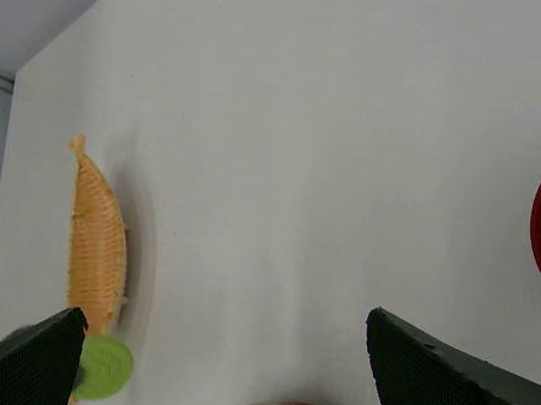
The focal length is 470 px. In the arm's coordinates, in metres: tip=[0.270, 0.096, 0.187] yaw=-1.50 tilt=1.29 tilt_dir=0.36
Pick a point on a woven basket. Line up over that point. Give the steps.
Woven basket: pixel (98, 253)
Where the gripper would land: (435, 350)
Offset right in the picture: about -0.348 m
Offset up in the picture: about 0.125 m
Picture right, in the arm's axes = (cos(yaw), sin(yaw)) = (cos(-1.50), sin(-1.50)) = (0.071, -0.997)
Picture up, in the arm's axes = (-sin(yaw), cos(yaw)) = (0.997, 0.071)
Move = offset right * picture right + offset up * picture up = -0.348 * (0.071, -0.997) + 0.125 * (0.997, 0.071) = (0.100, 0.356) m
New position = tip + move = (0.270, 0.096) + (0.100, 0.356) = (0.370, 0.452) m
Distance to move = sqrt(0.100^2 + 0.356^2) = 0.370 m
Lined up before the move (within 0.02 m)? 0.370 >= 0.02, so no
